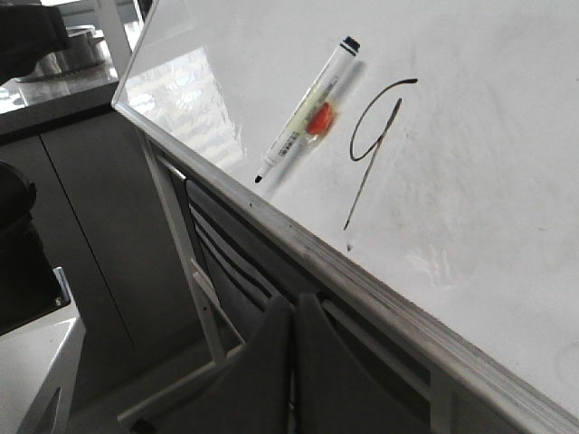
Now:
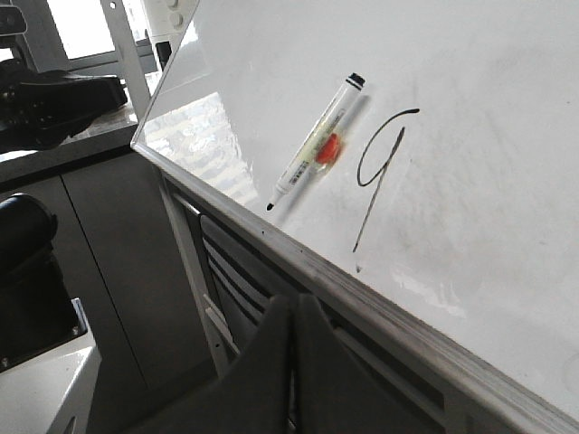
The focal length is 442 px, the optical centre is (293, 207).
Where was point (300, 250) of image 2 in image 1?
[289, 224]
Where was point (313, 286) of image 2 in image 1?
[302, 261]
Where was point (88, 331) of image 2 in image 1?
[71, 301]
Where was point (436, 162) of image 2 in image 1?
[433, 138]
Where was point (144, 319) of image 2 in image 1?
[130, 281]
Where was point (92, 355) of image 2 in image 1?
[76, 327]
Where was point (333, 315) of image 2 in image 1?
[321, 290]
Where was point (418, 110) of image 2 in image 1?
[416, 81]
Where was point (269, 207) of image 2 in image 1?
[257, 179]
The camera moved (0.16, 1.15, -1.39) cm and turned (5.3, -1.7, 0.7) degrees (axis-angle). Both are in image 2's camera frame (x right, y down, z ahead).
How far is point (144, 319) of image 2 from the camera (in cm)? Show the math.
In image 1: (130, 281)
Lens distortion: small
Without the rotation = (130, 281) rotated by (-5.3, 1.7, -0.7) degrees = (143, 325)
Shift in y = 325 − 319 = 6 px, too small to triangulate
Depth by eye ≈ 123.6 cm
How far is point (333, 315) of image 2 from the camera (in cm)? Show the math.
In image 1: (321, 290)
Lens distortion: small
Without the rotation = (321, 290) rotated by (-5.3, 1.7, -0.7) degrees = (336, 333)
Shift in y = 333 − 315 = 18 px
Pixels from centre = 333 − 207 = 126 px
Depth = (focal length × move down − pixels from centre × move ahead) / shift = (442 × 1.15 − 126 × (-1.39)) / 18 = (508.3 − (-175.14)) / 18 = 683.44 / 18 = 38.0 cm
